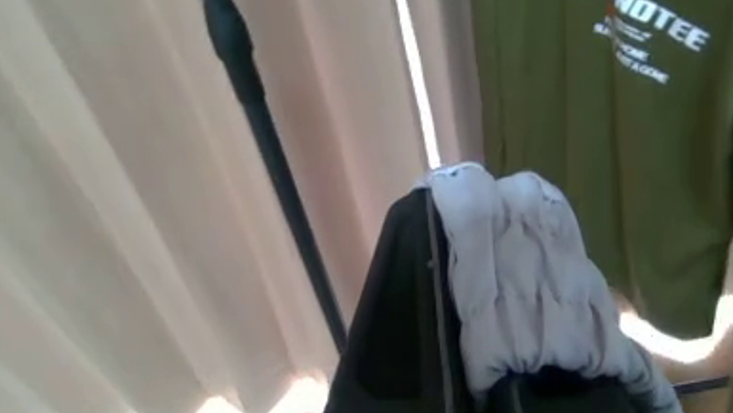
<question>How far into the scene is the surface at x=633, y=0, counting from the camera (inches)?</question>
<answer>19.7 inches</answer>
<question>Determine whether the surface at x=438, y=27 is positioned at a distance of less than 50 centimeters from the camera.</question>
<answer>No</answer>
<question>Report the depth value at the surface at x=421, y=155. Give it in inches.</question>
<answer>31.9 inches</answer>
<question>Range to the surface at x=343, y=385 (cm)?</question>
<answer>8.9 centimeters</answer>
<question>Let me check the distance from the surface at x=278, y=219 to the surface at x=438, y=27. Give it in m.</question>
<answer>0.363 meters</answer>
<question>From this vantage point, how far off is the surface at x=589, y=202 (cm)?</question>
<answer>67.6 centimeters</answer>
